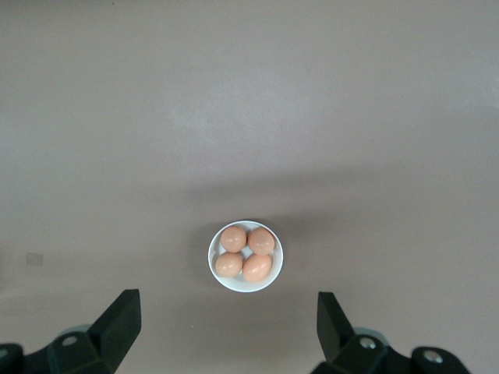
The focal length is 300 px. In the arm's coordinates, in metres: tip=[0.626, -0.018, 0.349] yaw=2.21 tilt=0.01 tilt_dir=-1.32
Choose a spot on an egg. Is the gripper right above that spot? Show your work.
Egg: at (257, 266)
Where the gripper would land: (244, 200)
Error right in the picture ≈ 0.021 m
Error up in the picture ≈ -0.101 m
Picture right, in the arm's axes = (cos(yaw), sin(yaw)) = (cos(2.21), sin(2.21)) = (-0.597, 0.803)
Picture up, in the arm's axes = (-sin(yaw), cos(yaw)) = (-0.803, -0.597)
Move = error right * picture right + error up * picture up = 0.021 * (-0.597, 0.803) + (-0.101) * (-0.803, -0.597) = (0.069, 0.077) m
New position = tip + move = (0.626, -0.018) + (0.069, 0.077) = (0.695, 0.059) m
Distance to move = sqrt(0.069^2 + 0.077^2) = 0.103 m
Lined up (within 0.02 m)? 0.103 >= 0.02, so no
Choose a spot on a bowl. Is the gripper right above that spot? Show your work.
Bowl: at (236, 284)
Where the gripper would land: (244, 200)
Error right in the picture ≈ -0.014 m
Error up in the picture ≈ -0.136 m
Picture right, in the arm's axes = (cos(yaw), sin(yaw)) = (cos(2.21), sin(2.21)) = (-0.597, 0.803)
Picture up, in the arm's axes = (-sin(yaw), cos(yaw)) = (-0.803, -0.597)
Move = error right * picture right + error up * picture up = -0.014 * (-0.597, 0.803) + (-0.136) * (-0.803, -0.597) = (0.118, 0.070) m
New position = tip + move = (0.626, -0.018) + (0.118, 0.070) = (0.744, 0.052) m
Distance to move = sqrt(0.118^2 + 0.070^2) = 0.137 m
Lined up (within 0.02 m)? 0.137 >= 0.02, so no
